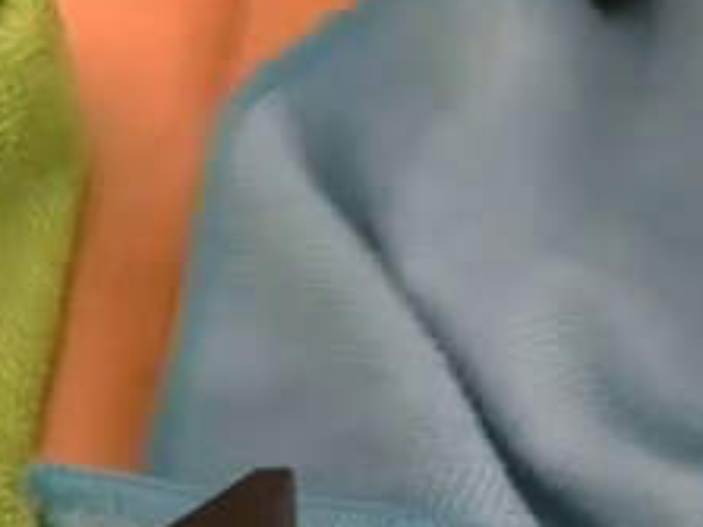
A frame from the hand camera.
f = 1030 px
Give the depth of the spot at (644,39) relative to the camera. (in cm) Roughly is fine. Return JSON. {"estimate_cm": 19}
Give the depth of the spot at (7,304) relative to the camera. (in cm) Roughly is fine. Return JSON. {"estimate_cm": 17}
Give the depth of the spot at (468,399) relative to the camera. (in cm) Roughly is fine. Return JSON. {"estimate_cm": 16}
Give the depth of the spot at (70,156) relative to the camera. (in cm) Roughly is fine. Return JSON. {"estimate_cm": 19}
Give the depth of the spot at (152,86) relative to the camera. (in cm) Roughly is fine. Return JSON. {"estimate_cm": 21}
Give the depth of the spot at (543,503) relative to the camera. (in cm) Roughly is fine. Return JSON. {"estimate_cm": 15}
